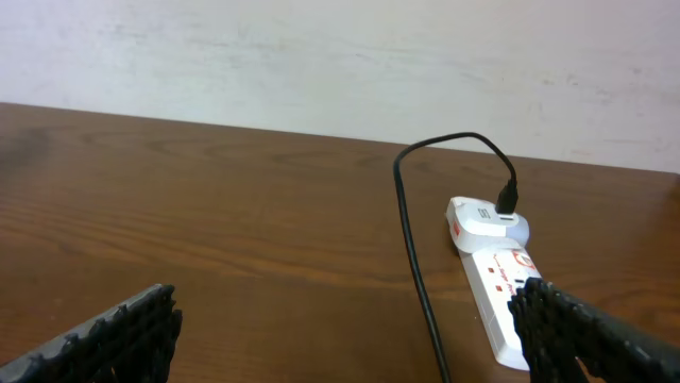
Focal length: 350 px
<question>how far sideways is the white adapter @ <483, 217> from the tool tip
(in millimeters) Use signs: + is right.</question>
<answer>141</answer>
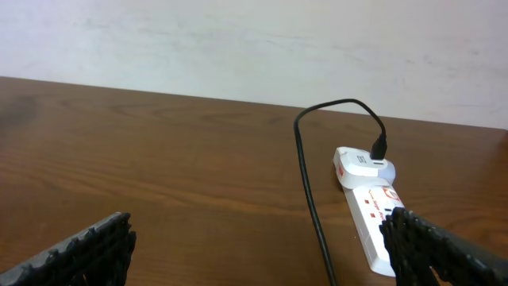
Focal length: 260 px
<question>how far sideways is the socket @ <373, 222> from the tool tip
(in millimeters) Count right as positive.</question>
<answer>137</answer>
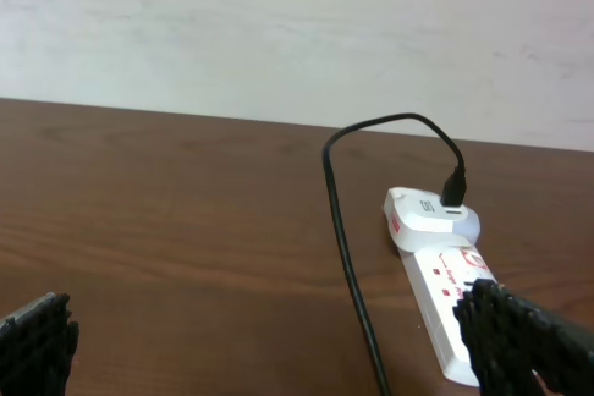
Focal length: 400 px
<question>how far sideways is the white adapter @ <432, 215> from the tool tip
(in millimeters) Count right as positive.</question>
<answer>146</answer>
